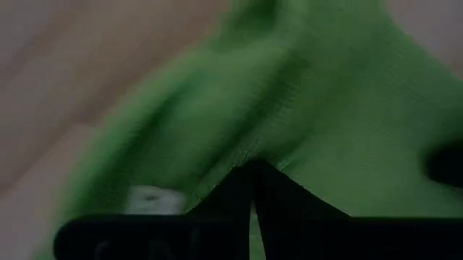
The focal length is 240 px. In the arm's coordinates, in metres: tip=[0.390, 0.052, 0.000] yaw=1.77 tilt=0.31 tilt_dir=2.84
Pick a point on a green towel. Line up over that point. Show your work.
Green towel: at (309, 90)
Where the gripper would land: (251, 169)
Gap right in the picture ≈ 0.025 m
Gap up in the picture ≈ 0.039 m
Picture right, in the arm's axes = (cos(yaw), sin(yaw)) = (cos(1.77), sin(1.77)) = (-0.198, 0.980)
Picture up, in the arm's axes = (-sin(yaw), cos(yaw)) = (-0.980, -0.198)
Move = gap right · picture right + gap up · picture up = 0.025 · (-0.198, 0.980) + 0.039 · (-0.980, -0.198) = (-0.043, 0.017) m
Goal = tip + move = (0.390, 0.052) + (-0.043, 0.017) = (0.347, 0.069) m
Distance to move = √((-0.043)² + 0.017²) = 0.046 m
Already lined up (within 0.02 m)? 0.046 ≥ 0.02, so no
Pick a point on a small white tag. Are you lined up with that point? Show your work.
Small white tag: at (153, 201)
Where the gripper would land: (251, 169)
Gap right in the picture ≈ -0.047 m
Gap up in the picture ≈ -0.013 m
Picture right, in the arm's axes = (cos(yaw), sin(yaw)) = (cos(1.77), sin(1.77)) = (-0.198, 0.980)
Picture up, in the arm's axes = (-sin(yaw), cos(yaw)) = (-0.980, -0.198)
Move = gap right · picture right + gap up · picture up = -0.047 · (-0.198, 0.980) + (-0.013) · (-0.980, -0.198) = (0.022, -0.043) m
Goal = tip + move = (0.390, 0.052) + (0.022, -0.043) = (0.412, 0.009) m
Distance to move = √(0.022² + (-0.043)²) = 0.048 m
Lined up (within 0.02 m)? 0.048 ≥ 0.02, so no
